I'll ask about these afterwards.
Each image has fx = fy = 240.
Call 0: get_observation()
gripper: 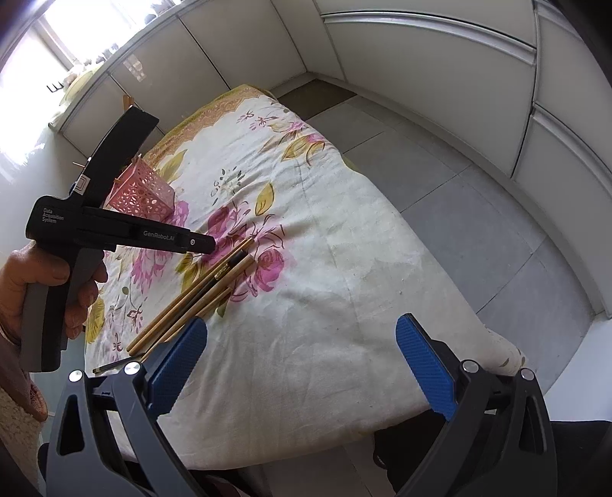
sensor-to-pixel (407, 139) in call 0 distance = 25.0 inches.
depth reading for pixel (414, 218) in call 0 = 20.5 inches.
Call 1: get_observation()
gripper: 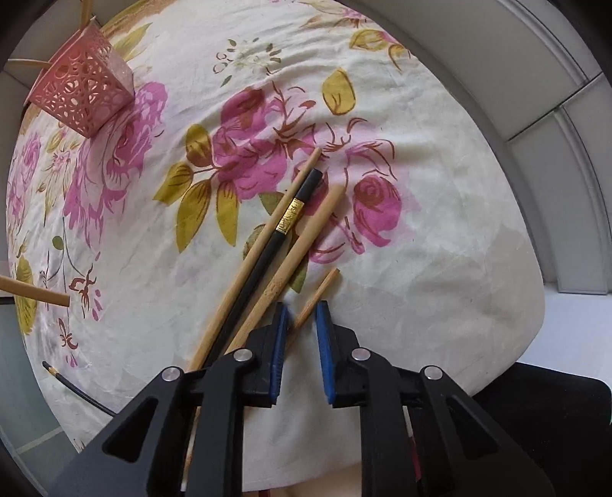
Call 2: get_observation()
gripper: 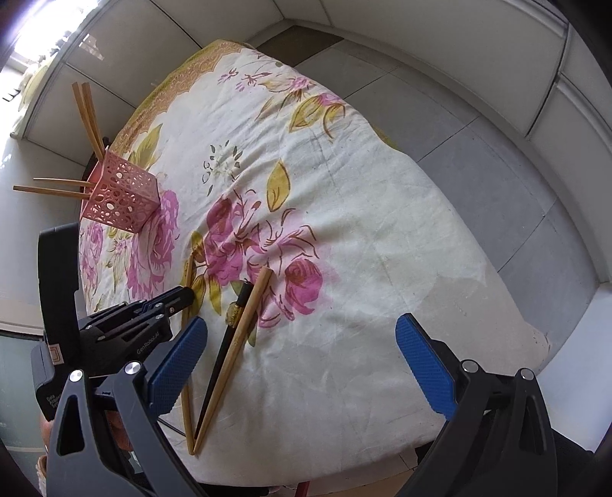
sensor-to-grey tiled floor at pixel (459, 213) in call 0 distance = 18.7 inches.
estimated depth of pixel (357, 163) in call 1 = 5.1 inches.
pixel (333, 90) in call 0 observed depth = 36.8 inches.
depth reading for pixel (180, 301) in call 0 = 9.2 inches.
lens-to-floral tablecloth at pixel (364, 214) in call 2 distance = 6.5 inches.
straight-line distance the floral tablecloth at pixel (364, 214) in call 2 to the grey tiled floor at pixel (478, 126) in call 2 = 22.0 inches.
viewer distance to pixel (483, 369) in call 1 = 4.5 inches.
